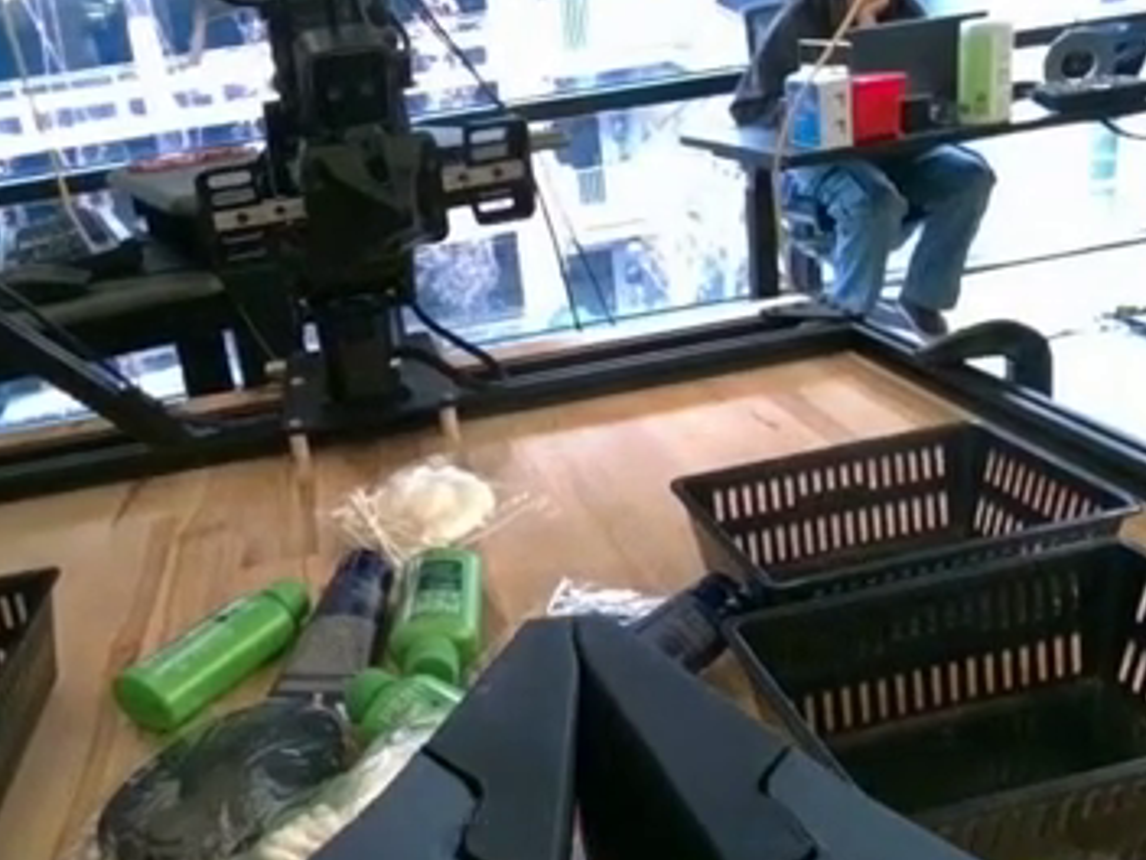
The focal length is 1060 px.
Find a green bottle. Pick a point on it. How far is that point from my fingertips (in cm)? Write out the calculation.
Where the fingertips would meet: at (585, 654), depth ≈ 10.9 cm
Green bottle: at (213, 659), depth ≈ 45.5 cm
Forward = object depth - fingertip depth = 45.5 - 10.9 = 34.6 cm
Right of the fingertips ≈ -12.7 cm
Down from the fingertips ≈ 6.2 cm
Total distance = √(forward² + right² + down²) = √(34.6² + (-12.7)² + 6.2²) = 37.4 cm
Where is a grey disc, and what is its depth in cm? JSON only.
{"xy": [219, 793], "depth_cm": 38.3}
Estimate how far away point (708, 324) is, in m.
0.845
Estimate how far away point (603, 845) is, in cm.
8.7
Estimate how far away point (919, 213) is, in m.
2.960
